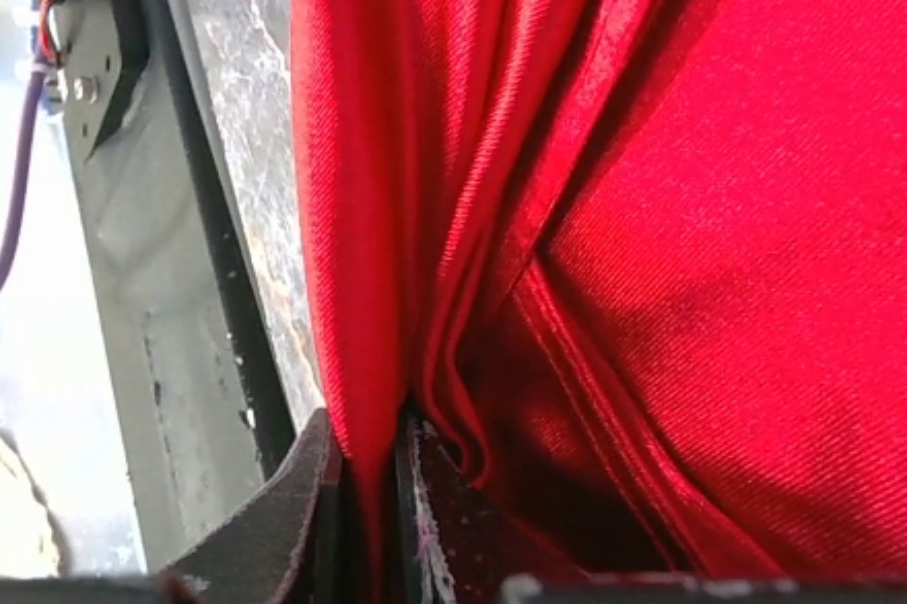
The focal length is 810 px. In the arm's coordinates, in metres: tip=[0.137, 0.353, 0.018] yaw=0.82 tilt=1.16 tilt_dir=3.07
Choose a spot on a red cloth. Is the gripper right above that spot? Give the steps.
Red cloth: at (670, 106)
Where the gripper would land: (425, 424)
Gap right in the image ≈ 0.054 m
Gap up in the image ≈ 0.052 m
Image right, in the arm's axes = (cos(yaw), sin(yaw)) = (cos(0.82), sin(0.82)) = (0.682, 0.731)
Image up, in the arm's axes = (-sin(yaw), cos(yaw)) = (-0.731, 0.682)
Move = gap right * image right + gap up * image up = 0.054 * (0.682, 0.731) + 0.052 * (-0.731, 0.682) = (-0.001, 0.075) m
New position = tip + move = (0.137, 0.353) + (-0.001, 0.075) = (0.136, 0.428) m
Distance to move = sqrt((-0.001)^2 + 0.075^2) = 0.075 m
Lined up (within 0.02 m)? 0.075 >= 0.02, so no
